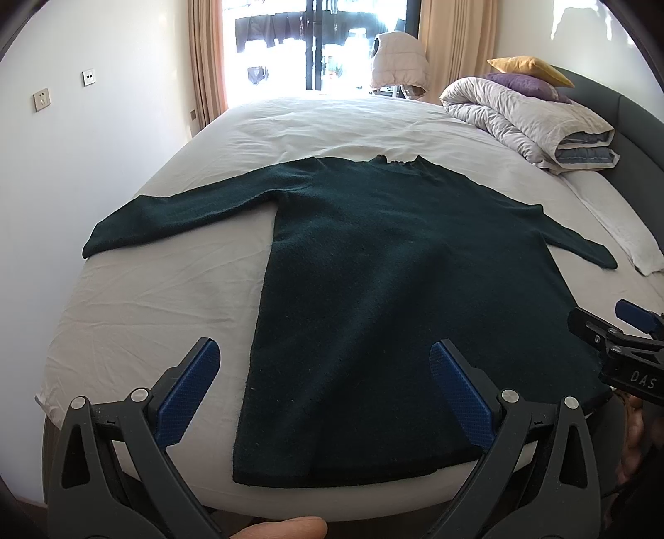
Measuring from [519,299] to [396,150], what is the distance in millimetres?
551

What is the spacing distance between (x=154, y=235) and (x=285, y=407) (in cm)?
33.6

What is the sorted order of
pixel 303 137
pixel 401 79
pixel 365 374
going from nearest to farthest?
pixel 365 374 → pixel 303 137 → pixel 401 79

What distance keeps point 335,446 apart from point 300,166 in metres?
0.505

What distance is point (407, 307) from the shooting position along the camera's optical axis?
27.0 cm

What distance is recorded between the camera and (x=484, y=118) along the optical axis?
1.101 metres

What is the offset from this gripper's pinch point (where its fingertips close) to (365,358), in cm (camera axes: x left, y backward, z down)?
(-3.7, -10.1, 5.7)

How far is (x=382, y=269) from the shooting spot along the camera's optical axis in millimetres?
308

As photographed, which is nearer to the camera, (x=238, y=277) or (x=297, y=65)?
(x=238, y=277)

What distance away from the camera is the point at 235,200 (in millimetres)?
407

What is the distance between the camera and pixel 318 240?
341 mm

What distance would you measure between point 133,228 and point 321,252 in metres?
0.353

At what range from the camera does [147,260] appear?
31.0 cm

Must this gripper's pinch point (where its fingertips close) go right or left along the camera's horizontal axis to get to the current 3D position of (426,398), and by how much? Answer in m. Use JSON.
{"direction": "right", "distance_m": 0.095}

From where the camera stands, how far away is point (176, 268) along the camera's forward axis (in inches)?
11.86

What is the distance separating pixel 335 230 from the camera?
13.99 inches

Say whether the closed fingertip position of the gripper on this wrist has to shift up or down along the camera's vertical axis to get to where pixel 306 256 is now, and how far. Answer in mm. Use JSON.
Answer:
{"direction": "up", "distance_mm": 45}

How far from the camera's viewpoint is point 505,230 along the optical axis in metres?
0.389

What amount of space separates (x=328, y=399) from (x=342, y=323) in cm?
8.3

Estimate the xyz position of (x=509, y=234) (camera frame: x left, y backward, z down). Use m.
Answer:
(-0.343, -0.382, -0.057)

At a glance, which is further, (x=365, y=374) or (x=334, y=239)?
(x=334, y=239)

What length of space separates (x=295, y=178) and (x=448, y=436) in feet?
1.541

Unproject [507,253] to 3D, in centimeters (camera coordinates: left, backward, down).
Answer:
(-30.3, -34.5, -1.8)

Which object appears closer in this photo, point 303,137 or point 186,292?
point 186,292

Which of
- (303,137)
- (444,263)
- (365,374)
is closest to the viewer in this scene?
(365,374)

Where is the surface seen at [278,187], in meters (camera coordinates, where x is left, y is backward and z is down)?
(0.092, -0.446, -0.144)

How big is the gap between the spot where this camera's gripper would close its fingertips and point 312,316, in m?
0.137
